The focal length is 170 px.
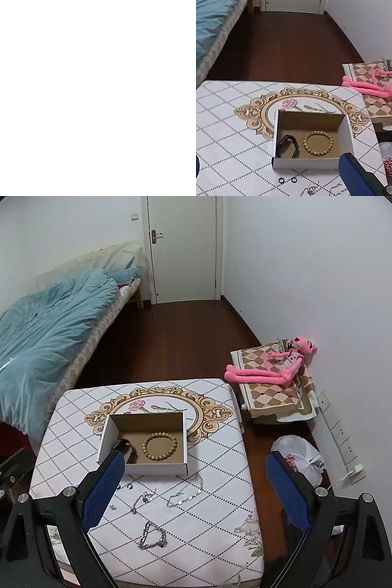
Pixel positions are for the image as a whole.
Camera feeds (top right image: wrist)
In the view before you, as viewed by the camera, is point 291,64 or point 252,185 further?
point 291,64

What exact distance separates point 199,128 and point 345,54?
1.551 meters

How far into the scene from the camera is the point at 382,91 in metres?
0.939

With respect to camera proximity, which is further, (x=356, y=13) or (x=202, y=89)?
(x=356, y=13)

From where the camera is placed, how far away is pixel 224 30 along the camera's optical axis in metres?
0.840

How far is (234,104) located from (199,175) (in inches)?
9.14

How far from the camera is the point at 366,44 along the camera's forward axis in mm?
1368

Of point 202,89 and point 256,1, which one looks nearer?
point 202,89

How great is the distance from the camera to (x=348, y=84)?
93.5 cm

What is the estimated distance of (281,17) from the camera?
213.3cm

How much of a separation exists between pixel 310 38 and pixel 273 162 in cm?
164.1

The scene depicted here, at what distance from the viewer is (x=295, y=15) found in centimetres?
224.4

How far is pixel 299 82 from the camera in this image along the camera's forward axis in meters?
1.262

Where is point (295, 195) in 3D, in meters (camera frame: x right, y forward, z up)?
(0.010, 0.332, -0.214)

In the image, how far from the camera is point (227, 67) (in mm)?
1282

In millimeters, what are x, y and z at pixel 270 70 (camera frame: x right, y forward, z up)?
(-183, 1316, 219)

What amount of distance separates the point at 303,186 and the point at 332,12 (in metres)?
2.246

